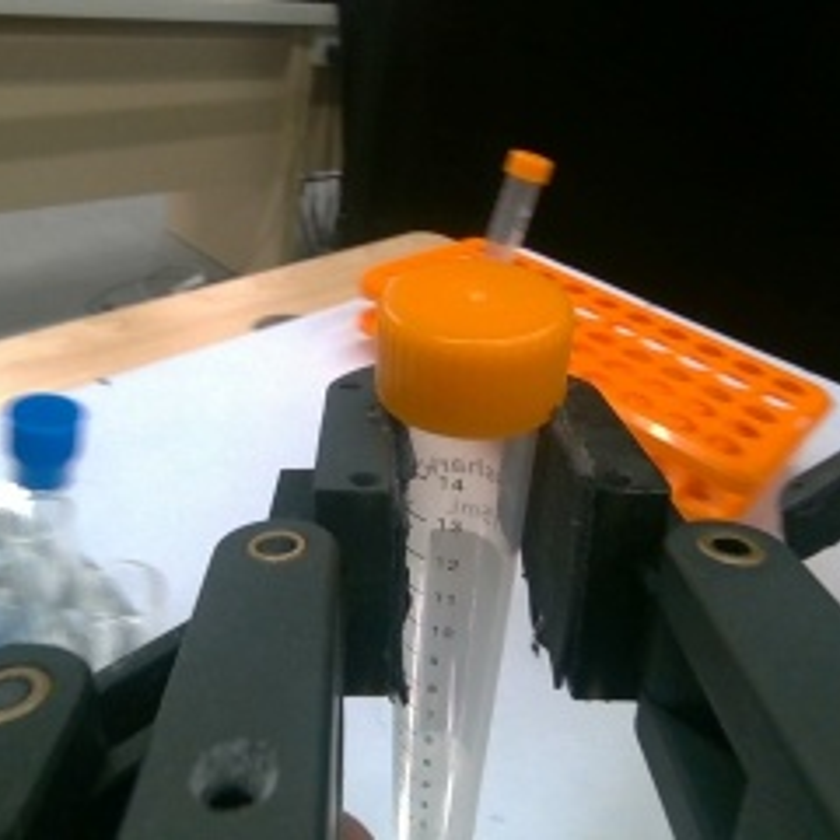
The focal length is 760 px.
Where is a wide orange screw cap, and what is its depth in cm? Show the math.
Pixel: (474, 316)
Endpoints: (379, 348), (568, 348)
Apparent span = 568 - 379 = 189 px
Physical span ≈ 2.2 cm
Distance from the camera = focal length × physical span / apparent span = 760 × 2.2 / 189 = 8.8 cm
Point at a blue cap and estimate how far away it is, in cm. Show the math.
Pixel: (47, 414)
Endpoints: (38, 489), (48, 392)
Apparent span = √((48 - 38)² + (489 - 392)²) = 98 px
Physical span ≈ 2.2 cm
Distance from the camera = focal length × physical span / apparent span = 760 × 2.2 / 98 = 17.1 cm
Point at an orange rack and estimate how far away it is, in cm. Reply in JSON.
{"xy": [719, 411], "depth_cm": 36.7}
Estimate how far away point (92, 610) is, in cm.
18.6
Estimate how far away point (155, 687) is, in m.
0.072
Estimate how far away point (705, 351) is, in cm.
42.1
